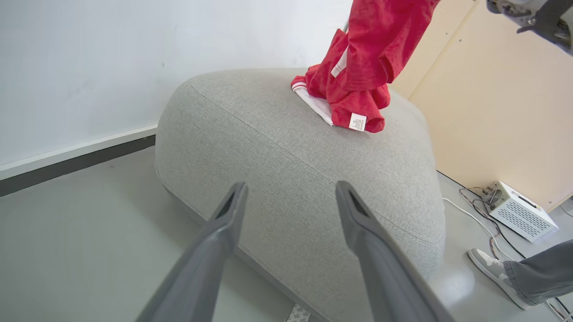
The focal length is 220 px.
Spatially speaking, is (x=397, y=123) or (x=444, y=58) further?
(x=444, y=58)

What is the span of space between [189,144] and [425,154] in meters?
0.483

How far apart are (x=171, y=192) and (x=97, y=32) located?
0.344 m

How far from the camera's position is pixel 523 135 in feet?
3.817

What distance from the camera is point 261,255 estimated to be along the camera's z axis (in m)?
0.393

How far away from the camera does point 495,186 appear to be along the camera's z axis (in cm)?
130.9

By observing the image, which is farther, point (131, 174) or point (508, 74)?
point (508, 74)

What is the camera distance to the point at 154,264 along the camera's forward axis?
436 millimetres

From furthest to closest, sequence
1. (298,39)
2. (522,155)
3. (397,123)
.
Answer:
(522,155), (298,39), (397,123)

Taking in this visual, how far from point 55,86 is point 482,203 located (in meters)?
1.929

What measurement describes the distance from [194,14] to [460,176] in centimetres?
167.8

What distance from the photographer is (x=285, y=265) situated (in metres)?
0.372

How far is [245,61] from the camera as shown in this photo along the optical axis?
81.9 centimetres

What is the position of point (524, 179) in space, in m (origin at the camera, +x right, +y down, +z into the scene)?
(1.414, 0.055, 1.241)

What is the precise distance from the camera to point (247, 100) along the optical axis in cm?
37.3

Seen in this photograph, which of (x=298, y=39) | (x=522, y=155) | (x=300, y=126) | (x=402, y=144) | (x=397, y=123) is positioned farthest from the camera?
(x=522, y=155)

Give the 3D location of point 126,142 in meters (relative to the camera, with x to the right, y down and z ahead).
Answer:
(-0.442, -0.076, 0.591)

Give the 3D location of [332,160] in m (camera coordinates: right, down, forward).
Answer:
(0.069, -0.014, 0.333)

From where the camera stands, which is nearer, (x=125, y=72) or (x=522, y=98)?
(x=125, y=72)

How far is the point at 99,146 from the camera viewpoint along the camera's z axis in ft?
1.735

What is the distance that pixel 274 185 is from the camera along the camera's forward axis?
328 mm

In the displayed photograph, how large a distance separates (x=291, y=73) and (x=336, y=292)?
19.73 inches

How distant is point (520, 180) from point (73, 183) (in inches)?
80.64
